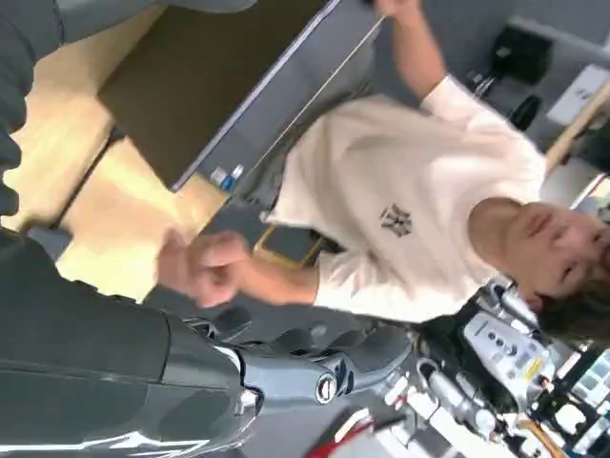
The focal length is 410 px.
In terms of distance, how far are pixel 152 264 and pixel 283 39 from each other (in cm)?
45.5

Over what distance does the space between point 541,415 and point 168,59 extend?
1.976m

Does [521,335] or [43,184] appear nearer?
[43,184]

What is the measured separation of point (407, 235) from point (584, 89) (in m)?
2.248

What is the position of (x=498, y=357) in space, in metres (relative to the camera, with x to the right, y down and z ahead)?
(0.803, 0.534, 1.716)

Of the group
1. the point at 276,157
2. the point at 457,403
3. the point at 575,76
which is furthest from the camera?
the point at 575,76

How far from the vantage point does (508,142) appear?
789mm

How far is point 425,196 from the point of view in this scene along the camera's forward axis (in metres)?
0.798

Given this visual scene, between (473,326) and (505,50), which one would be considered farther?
(505,50)

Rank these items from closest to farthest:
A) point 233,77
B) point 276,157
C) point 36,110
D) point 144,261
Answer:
point 233,77 < point 36,110 < point 144,261 < point 276,157

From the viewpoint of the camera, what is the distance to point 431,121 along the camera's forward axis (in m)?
0.834

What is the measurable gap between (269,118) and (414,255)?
40.4 centimetres

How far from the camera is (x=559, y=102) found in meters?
2.416

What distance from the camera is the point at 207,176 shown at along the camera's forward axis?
0.563m

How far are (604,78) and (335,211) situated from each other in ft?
7.589

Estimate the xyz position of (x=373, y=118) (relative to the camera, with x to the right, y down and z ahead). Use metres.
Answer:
(0.144, -0.234, 0.879)

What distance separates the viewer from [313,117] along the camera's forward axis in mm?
920

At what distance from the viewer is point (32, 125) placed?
0.383 meters

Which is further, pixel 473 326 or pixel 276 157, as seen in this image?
pixel 473 326

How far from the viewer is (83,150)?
0.429m

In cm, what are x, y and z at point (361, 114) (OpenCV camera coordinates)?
(12.2, -24.6, 89.1)

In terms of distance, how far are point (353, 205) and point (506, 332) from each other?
1.298 meters

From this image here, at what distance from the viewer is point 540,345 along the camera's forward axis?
176.6 cm
